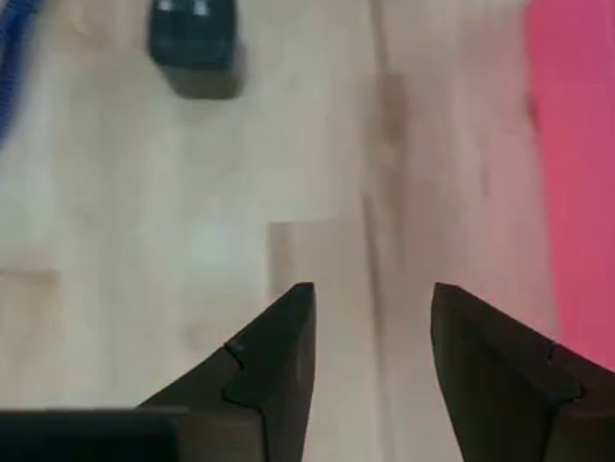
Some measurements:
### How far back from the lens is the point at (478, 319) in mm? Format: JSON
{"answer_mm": 84}

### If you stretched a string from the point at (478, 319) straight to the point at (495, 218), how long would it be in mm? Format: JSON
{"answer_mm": 149}

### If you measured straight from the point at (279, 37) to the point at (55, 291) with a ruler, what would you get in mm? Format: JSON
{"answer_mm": 147}

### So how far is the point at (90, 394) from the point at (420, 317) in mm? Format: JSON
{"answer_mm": 144}

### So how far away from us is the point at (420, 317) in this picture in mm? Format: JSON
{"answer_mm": 217}

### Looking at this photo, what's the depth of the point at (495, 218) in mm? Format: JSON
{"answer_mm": 221}

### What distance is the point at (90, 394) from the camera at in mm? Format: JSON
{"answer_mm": 211}

